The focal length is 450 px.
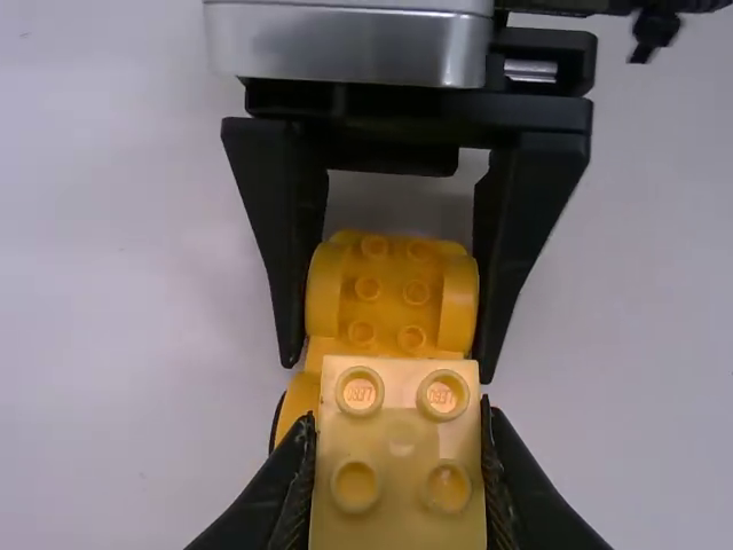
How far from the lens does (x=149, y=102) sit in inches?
8.75

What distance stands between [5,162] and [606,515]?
28.6 cm

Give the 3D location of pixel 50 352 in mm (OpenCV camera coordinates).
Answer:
(-122, 27, 166)

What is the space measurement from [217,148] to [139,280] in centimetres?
7.2

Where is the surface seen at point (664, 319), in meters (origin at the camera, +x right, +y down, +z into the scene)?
(0.111, 0.015, 0.171)

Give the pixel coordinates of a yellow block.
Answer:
[402,448]

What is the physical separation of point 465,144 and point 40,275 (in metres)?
0.174

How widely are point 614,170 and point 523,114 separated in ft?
0.372

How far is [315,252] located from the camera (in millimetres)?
132

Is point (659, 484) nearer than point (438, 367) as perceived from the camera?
No

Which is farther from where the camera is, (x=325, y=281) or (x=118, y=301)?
(x=118, y=301)

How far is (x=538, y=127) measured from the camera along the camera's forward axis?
11.5cm

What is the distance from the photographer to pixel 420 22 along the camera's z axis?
0.088 metres

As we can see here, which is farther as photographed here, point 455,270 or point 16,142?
point 16,142

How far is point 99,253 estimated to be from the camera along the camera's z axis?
0.185 m

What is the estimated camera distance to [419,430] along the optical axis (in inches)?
3.55

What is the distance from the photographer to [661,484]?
14.6 cm

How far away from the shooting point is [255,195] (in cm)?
12.5
